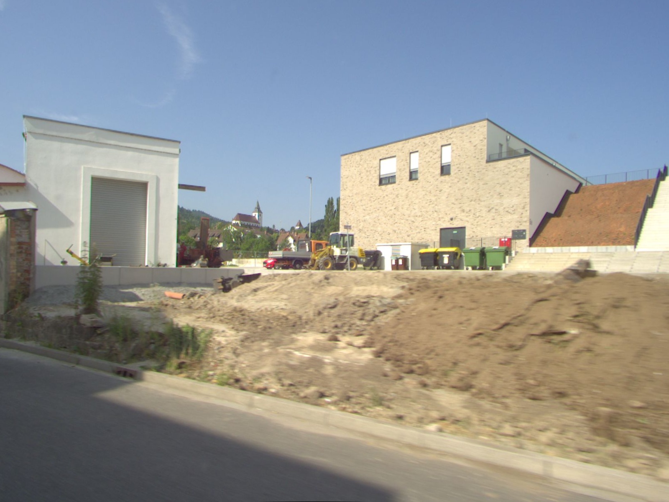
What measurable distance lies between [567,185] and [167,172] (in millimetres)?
32721

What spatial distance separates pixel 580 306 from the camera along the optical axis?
203 inches

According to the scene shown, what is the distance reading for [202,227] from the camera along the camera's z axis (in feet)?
88.4

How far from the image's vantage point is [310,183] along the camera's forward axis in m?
37.6

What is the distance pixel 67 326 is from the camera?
6.96m

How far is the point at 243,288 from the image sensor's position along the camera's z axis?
10.4 meters

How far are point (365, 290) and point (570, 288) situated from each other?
428 cm

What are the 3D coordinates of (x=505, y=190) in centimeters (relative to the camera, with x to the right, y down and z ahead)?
(1250, -428, 3108)

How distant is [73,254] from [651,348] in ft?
60.9

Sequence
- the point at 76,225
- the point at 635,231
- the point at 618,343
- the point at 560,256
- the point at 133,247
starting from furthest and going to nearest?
the point at 635,231 → the point at 560,256 → the point at 133,247 → the point at 76,225 → the point at 618,343

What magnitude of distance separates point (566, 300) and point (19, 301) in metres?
10.1

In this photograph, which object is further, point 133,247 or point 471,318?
point 133,247

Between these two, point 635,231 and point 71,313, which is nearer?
point 71,313

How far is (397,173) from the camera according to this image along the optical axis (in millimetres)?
37743

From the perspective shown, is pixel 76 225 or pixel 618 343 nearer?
pixel 618 343

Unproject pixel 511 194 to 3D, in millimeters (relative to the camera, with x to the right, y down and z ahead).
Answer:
(12810, -3951, 30787)

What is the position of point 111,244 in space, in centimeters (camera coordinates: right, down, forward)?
(-1016, -29, 1817)

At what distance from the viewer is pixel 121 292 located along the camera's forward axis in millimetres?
10114

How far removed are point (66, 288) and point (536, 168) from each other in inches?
1219

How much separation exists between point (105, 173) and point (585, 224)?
30464mm

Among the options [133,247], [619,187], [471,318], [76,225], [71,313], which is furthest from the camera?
[619,187]

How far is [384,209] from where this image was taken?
38532 millimetres

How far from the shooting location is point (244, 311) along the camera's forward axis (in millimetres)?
8123
